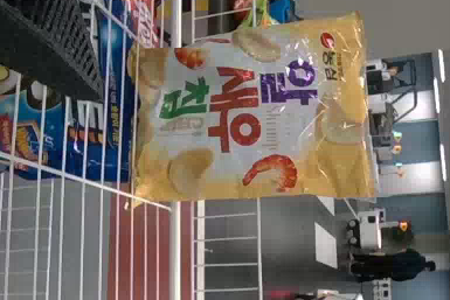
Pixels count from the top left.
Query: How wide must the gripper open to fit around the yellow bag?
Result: The yellow bag is approximately 21.8 cm in width.
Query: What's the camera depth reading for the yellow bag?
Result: Relative to the camera, the yellow bag sits at a depth of 41.7 cm.
